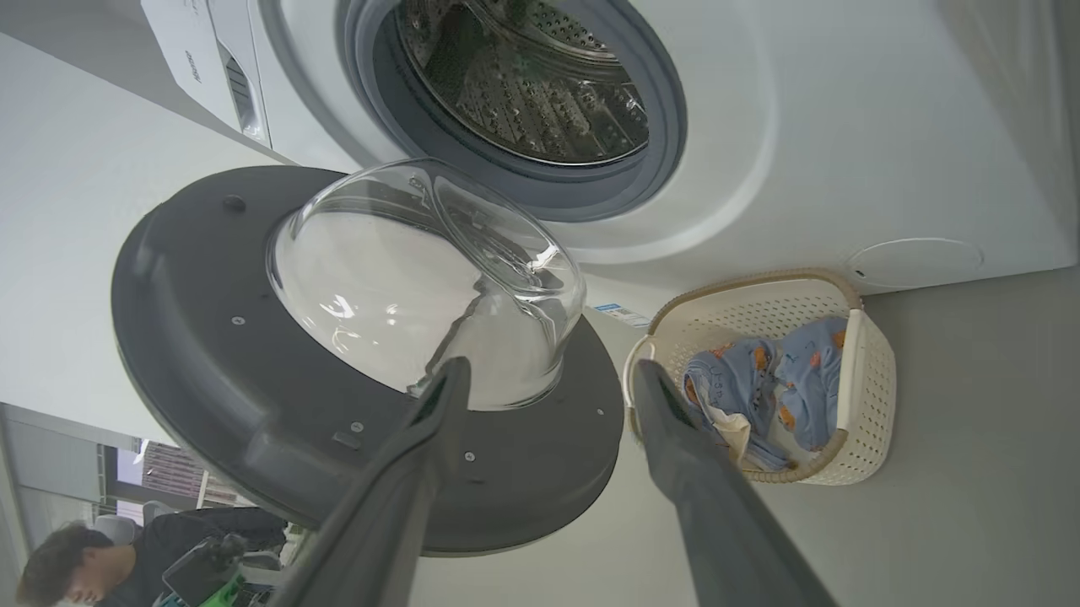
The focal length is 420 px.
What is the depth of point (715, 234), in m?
0.436
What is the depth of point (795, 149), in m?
0.300
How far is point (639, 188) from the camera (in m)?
0.430
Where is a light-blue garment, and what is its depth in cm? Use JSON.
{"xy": [807, 372], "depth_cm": 41.1}
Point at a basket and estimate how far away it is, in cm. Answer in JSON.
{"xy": [759, 306], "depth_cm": 51.9}
